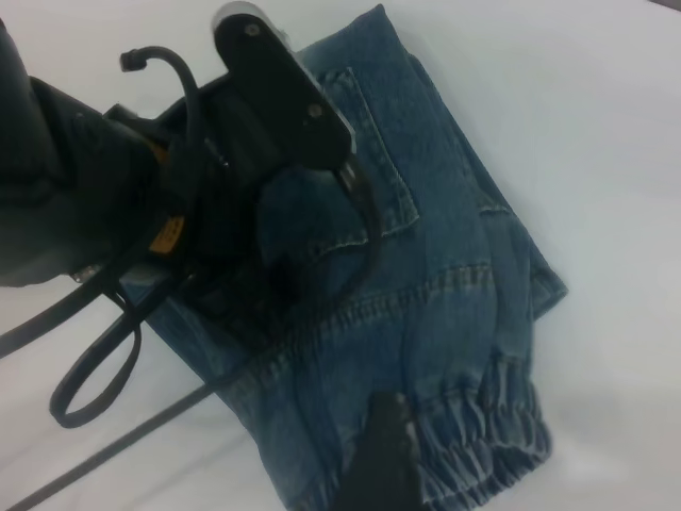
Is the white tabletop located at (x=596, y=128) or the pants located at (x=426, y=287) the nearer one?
pants

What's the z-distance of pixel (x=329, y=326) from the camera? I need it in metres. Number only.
0.345

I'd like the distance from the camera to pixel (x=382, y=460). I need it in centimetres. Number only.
9.9

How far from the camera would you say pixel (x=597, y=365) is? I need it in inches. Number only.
14.0

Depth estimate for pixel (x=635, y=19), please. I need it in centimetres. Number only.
40.7

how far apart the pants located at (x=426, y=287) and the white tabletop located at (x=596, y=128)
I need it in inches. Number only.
6.1

